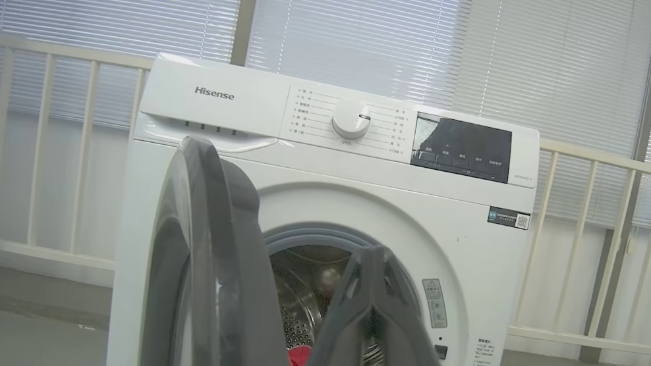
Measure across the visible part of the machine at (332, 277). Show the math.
Real size ~ 56.6 cm
Endpoints: (117, 248), (513, 303)
Apparent size = sqrt((513 - 117)**2 + (303 - 248)**2) = 400 px
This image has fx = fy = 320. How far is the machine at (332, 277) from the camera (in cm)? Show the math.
Distance = focal length * real size / apparent size = 320 * 56.6 / 400 = 45.3 cm
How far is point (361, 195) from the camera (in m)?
0.457
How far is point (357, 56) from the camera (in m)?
1.105
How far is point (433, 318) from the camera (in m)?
0.466
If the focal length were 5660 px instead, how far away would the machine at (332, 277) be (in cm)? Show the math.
Distance = focal length * real size / apparent size = 5660 * 56.6 / 400 = 800.9 cm
